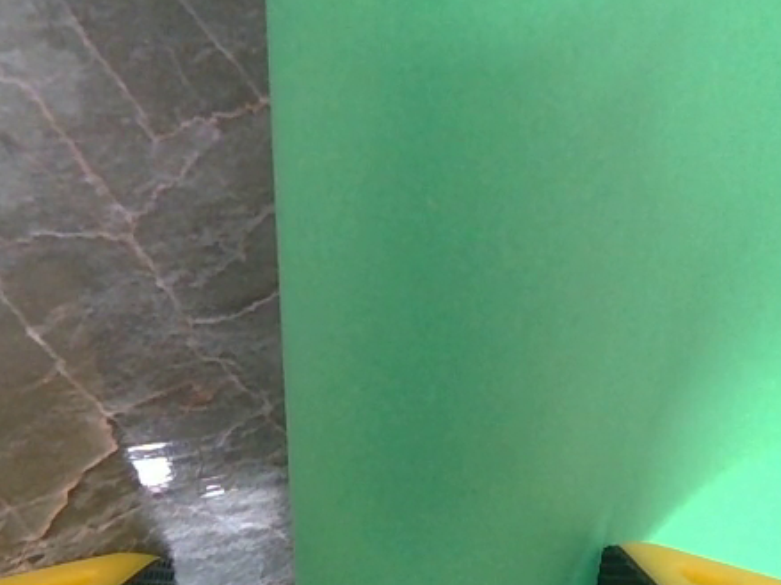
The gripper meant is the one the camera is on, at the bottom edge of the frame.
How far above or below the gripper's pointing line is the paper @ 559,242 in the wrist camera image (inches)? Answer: 1.7 inches up
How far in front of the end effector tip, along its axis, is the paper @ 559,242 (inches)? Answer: approximately 0.3 inches
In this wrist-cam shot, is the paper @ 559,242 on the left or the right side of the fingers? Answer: right
